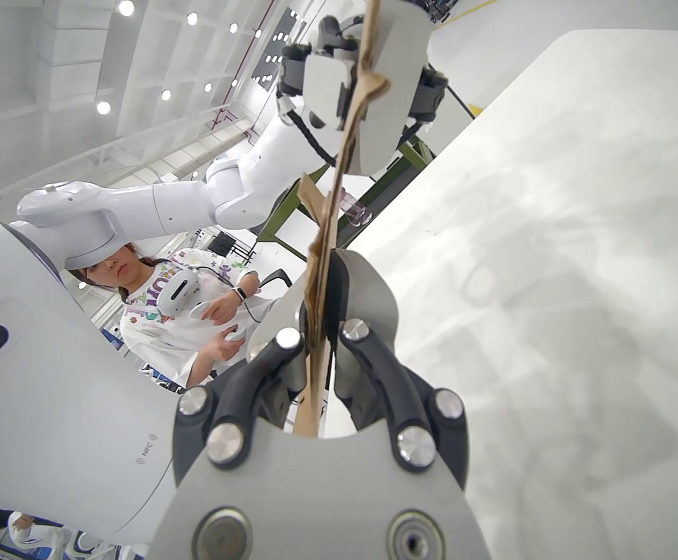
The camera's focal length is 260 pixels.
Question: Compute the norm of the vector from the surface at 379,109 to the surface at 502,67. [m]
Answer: About 1.984 m.

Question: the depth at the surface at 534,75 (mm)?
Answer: About 365 mm.

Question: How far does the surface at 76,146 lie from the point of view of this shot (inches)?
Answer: About 145.8 in.

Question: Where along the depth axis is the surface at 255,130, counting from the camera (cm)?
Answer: About 577.3 cm.

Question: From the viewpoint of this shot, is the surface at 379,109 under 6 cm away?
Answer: Nope.

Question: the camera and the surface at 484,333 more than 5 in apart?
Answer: Yep.

